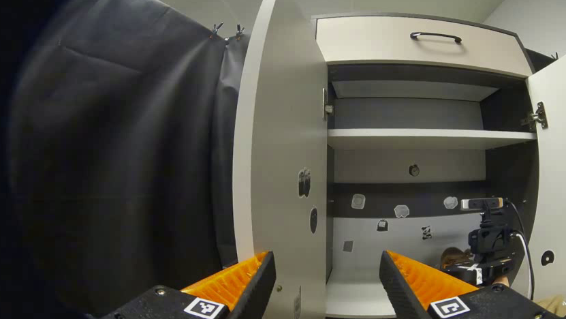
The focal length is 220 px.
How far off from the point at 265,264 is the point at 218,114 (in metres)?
0.73

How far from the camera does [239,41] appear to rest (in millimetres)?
801

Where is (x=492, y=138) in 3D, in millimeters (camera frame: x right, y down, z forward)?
(404, -49, 279)

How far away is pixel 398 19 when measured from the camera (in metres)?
0.33

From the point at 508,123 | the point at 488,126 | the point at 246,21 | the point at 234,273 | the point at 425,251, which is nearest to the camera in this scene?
the point at 234,273

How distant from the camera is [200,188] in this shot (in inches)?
27.84

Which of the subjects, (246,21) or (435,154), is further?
(246,21)

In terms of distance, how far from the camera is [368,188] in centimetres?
60.9

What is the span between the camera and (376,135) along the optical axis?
36.1cm

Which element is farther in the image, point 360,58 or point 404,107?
point 404,107

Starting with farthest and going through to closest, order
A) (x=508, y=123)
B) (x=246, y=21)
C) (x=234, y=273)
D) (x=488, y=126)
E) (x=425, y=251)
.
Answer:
(x=246, y=21)
(x=425, y=251)
(x=488, y=126)
(x=508, y=123)
(x=234, y=273)

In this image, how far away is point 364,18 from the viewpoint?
36.2 cm

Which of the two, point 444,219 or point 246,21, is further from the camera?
point 246,21

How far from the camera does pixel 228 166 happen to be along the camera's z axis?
0.74 meters

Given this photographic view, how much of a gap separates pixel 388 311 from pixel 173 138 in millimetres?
820

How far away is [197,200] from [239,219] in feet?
2.04

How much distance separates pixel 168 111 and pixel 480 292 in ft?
2.46

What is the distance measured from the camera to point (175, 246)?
0.58 meters

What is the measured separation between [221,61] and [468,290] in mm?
975

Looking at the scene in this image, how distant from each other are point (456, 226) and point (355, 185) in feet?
1.23

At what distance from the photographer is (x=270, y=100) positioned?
0.17m

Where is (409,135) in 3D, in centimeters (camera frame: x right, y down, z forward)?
(22.3, -4.9, 34.0)

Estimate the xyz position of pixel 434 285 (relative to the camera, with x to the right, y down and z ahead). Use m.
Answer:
(0.072, 0.075, 0.073)
